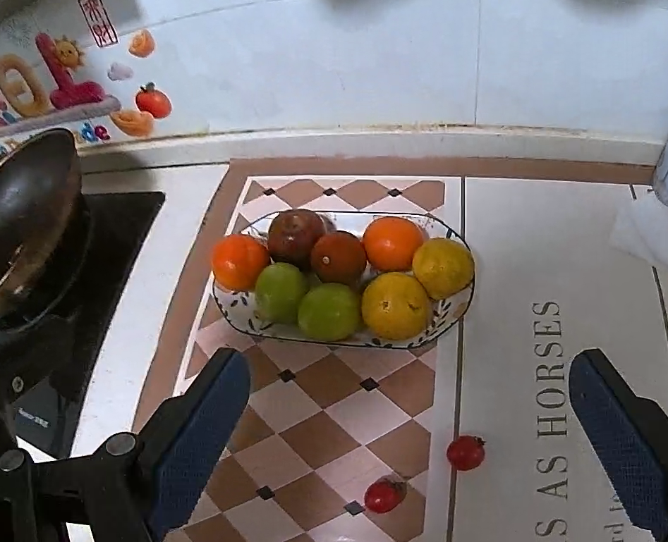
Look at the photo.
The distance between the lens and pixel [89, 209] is 0.552 meters.
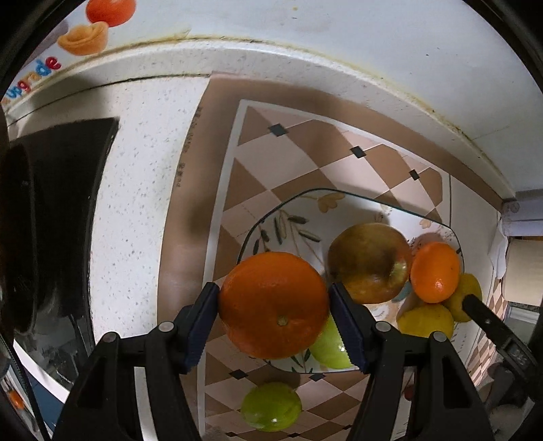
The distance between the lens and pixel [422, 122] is 0.179 meters.
